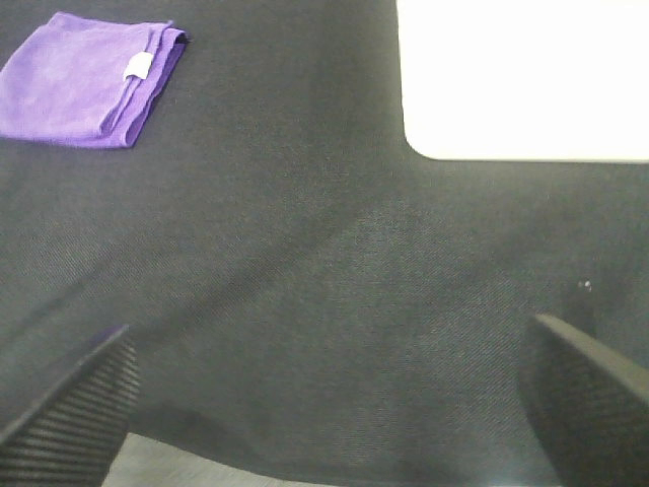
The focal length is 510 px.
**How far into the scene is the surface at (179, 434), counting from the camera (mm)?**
342 mm.

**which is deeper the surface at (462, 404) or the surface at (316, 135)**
The surface at (316, 135).

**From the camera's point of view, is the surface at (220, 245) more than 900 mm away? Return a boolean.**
False

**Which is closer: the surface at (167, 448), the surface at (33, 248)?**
The surface at (167, 448).

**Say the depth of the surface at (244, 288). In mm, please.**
391 mm.

